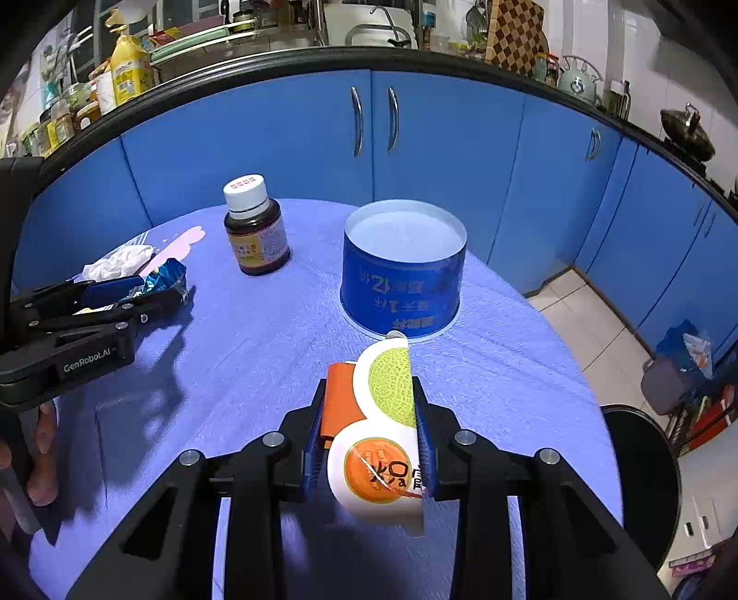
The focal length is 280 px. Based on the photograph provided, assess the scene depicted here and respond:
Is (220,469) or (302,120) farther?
(302,120)

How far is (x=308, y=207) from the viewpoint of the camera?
0.277 m

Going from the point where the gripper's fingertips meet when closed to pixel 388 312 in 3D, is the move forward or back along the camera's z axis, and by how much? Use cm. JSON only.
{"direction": "forward", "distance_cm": 2.4}

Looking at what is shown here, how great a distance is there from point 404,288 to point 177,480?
12.5cm

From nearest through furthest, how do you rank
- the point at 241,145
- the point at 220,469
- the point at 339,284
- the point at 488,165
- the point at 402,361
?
1. the point at 220,469
2. the point at 402,361
3. the point at 339,284
4. the point at 241,145
5. the point at 488,165

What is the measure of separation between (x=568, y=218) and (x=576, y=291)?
426 mm

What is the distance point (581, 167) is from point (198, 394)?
101.9 cm

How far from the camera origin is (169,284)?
0.164m

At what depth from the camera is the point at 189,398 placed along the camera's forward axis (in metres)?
0.137

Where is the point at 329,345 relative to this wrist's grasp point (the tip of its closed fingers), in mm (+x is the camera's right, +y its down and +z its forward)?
(-24, -18, 33)

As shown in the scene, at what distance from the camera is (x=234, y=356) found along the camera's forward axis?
0.157 m

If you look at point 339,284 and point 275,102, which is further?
point 275,102

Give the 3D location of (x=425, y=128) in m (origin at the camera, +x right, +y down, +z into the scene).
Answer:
(0.099, -0.318, 0.404)

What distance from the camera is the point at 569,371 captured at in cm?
14.4

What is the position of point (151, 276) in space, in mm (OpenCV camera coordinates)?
(-152, -26, 155)

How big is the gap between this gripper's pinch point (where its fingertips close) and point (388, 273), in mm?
57

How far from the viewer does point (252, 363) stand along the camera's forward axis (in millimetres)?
154

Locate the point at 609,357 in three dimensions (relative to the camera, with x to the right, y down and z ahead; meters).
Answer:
(0.940, 0.171, 0.798)

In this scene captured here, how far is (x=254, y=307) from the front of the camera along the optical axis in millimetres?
184

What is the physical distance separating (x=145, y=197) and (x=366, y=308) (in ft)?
1.272

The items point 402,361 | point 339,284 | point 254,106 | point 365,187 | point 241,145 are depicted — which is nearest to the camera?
point 402,361

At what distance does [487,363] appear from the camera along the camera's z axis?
0.500 ft

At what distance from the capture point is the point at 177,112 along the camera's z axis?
23.5 cm

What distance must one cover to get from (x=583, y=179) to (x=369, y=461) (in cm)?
101.9

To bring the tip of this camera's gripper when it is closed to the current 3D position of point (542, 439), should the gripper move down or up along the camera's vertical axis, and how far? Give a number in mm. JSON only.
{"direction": "down", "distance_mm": 30}

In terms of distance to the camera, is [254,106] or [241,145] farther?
[241,145]

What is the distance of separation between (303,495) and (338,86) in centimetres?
44.3
